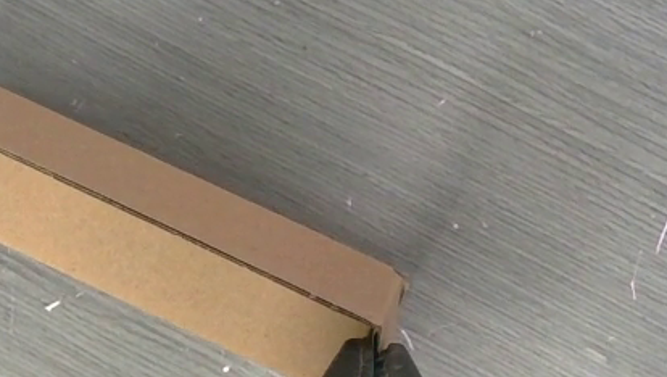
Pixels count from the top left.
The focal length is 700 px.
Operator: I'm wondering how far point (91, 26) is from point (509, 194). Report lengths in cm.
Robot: Around 18.9 cm
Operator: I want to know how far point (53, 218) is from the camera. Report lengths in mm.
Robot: Around 155 mm
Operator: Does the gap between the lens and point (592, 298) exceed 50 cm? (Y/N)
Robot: N
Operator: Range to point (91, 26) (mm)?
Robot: Around 310 mm
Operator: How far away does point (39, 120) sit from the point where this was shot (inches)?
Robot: Around 6.6 in
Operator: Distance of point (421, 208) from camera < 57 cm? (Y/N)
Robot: Y
